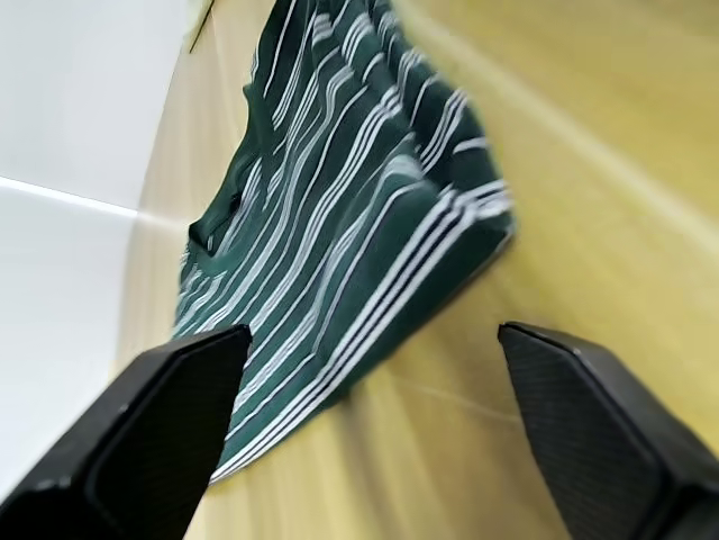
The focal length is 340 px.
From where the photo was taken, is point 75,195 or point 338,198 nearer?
point 338,198

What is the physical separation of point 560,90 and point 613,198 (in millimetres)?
43

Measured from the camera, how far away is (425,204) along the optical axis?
0.392ft

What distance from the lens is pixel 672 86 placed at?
0.300 feet

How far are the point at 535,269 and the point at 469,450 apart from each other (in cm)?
6.2

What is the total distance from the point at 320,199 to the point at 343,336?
0.081 meters

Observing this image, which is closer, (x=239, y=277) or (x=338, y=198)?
(x=338, y=198)

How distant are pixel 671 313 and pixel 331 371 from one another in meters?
0.120

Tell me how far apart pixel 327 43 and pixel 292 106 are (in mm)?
46

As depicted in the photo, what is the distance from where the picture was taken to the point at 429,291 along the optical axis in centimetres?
12.8

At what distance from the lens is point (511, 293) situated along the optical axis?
4.37 inches

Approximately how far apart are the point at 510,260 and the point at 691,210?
4.5cm

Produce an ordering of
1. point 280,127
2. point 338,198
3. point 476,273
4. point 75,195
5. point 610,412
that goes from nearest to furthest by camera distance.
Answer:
point 610,412 → point 476,273 → point 338,198 → point 280,127 → point 75,195

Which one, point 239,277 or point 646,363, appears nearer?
point 646,363

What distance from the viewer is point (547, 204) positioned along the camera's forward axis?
0.109 m

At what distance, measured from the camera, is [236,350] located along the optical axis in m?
0.089

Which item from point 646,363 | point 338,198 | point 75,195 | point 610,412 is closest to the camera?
point 610,412

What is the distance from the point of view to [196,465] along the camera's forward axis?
71mm

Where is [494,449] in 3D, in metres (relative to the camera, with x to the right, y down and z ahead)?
(0.040, 0.048, 0.105)

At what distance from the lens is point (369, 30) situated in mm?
180

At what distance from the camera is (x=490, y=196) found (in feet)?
0.400

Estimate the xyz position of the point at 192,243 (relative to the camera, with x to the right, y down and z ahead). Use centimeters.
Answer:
(-16.7, -4.9, 32.9)

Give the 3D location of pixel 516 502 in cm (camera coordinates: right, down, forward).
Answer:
(4.4, 6.0, 9.9)
